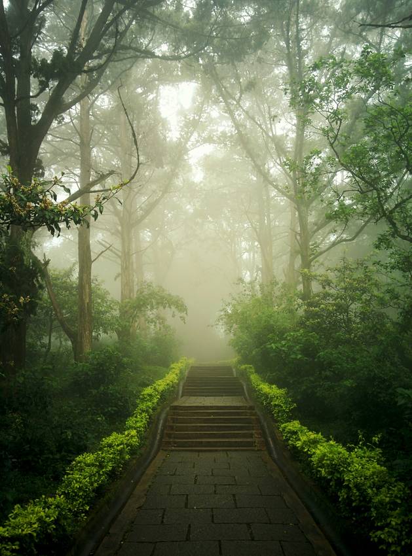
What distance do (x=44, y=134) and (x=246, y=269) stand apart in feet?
105

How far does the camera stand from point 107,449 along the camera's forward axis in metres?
5.86

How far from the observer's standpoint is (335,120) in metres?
9.33

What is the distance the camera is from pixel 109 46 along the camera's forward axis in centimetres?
991

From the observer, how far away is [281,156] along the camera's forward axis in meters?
18.0

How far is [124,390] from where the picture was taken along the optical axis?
9477 mm

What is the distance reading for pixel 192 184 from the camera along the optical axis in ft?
89.3

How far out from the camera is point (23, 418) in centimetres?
606

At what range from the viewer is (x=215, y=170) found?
24406 millimetres

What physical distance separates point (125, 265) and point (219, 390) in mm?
7289

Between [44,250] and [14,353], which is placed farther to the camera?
[44,250]

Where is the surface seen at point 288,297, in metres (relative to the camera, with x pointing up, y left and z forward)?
(-0.73, -3.10, 12.88)

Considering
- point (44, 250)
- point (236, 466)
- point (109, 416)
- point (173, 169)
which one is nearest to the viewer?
point (236, 466)

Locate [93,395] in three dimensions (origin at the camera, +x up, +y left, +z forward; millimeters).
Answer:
(-3037, 2893, 8867)

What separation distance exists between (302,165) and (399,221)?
3370 mm

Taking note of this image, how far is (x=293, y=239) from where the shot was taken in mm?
18578

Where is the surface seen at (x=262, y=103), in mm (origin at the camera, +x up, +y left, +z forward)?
(9192, -3001, 18078)

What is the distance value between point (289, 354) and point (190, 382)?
6.50 m

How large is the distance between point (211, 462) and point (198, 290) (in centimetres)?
3324

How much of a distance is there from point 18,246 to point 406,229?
33.0 ft

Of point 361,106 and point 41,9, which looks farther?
point 361,106

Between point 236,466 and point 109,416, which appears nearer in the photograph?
point 236,466

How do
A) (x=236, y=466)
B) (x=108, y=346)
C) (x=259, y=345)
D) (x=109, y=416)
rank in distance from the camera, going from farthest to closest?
(x=259, y=345) → (x=108, y=346) → (x=109, y=416) → (x=236, y=466)
